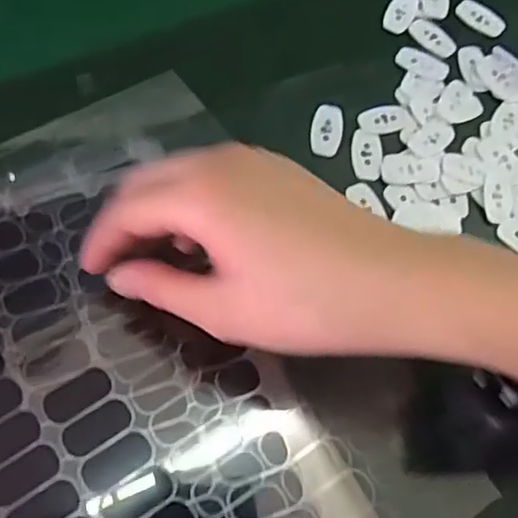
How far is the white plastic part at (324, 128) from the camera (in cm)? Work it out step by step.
Edge pixels: (329, 104), (323, 157)
Physical size ≈ 3.0 cm
Size in the image = √((329 − 323)² + (157 − 104)²) = 53 px
Focal length ≈ 620 px
Depth = focal length × physical size ÷ size in the image = 620 × 3.0 ÷ 53 = 35.1 cm
